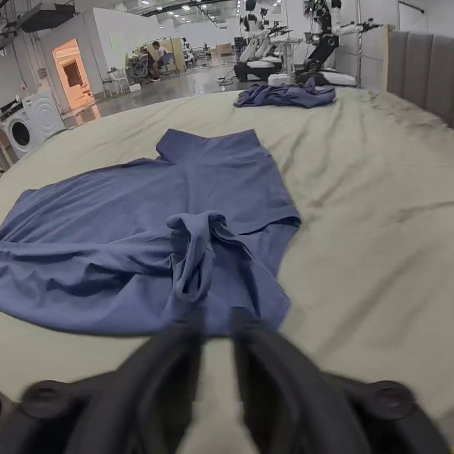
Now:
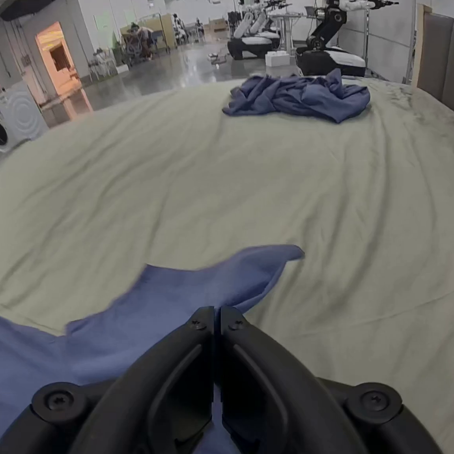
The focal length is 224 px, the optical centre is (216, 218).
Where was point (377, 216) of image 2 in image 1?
[325, 141]
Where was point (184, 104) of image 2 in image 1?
[203, 103]
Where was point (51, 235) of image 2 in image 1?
[116, 161]
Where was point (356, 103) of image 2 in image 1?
[324, 97]
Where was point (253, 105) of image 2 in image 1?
[254, 100]
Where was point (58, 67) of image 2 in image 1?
[71, 83]
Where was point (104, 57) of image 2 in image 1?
[118, 75]
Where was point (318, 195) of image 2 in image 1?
[289, 134]
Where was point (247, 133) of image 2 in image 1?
[248, 114]
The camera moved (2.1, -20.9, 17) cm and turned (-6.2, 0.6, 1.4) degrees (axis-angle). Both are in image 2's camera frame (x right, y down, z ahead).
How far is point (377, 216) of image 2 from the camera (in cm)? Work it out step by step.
Same point in image 1: (325, 141)
Lens distortion: too large to triangulate
Depth ≈ 23.3 cm
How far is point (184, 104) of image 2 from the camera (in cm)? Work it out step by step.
Same point in image 1: (203, 103)
Lens distortion: too large to triangulate
Depth ≈ 57.0 cm
